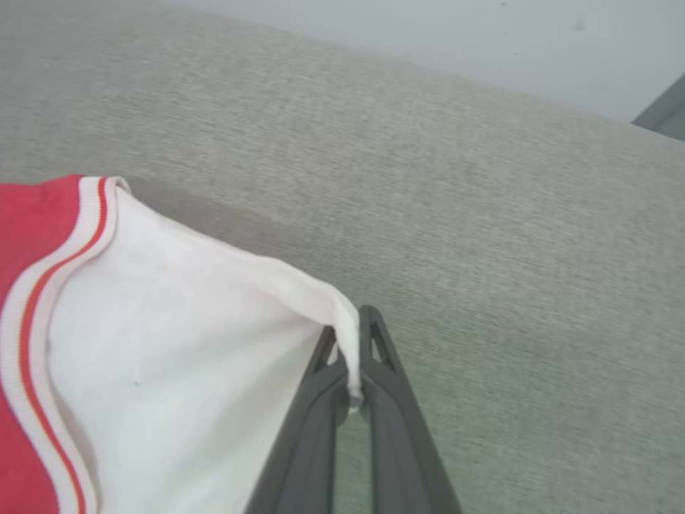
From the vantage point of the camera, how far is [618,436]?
163 mm

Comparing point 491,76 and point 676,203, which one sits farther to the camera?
point 491,76

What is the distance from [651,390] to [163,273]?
0.786ft

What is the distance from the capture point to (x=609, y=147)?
220 millimetres

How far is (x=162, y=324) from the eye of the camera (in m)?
0.145

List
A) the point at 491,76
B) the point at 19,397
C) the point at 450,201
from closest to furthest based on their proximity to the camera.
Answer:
the point at 19,397 < the point at 450,201 < the point at 491,76

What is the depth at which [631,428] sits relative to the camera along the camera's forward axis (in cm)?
16.5

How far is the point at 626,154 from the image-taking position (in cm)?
21.9

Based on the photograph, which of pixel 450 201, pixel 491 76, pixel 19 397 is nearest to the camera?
pixel 19 397

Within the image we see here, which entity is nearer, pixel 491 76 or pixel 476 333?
pixel 476 333

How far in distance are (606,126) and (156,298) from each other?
0.280 meters

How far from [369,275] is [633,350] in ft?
0.465

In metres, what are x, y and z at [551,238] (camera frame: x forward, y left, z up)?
(0.194, -0.115, 0.010)

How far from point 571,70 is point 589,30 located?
0.041 meters

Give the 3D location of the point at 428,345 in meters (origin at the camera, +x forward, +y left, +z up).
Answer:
(0.168, -0.041, -0.042)

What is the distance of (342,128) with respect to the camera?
0.208m

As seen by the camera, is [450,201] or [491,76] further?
[491,76]

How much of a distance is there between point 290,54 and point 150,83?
0.289 feet

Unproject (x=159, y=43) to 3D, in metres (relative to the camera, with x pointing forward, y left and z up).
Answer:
(0.226, 0.119, 0.138)

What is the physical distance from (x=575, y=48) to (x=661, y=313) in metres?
0.261

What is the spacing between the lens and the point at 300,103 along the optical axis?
21.3cm

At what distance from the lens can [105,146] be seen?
0.637 feet

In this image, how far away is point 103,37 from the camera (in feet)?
0.746
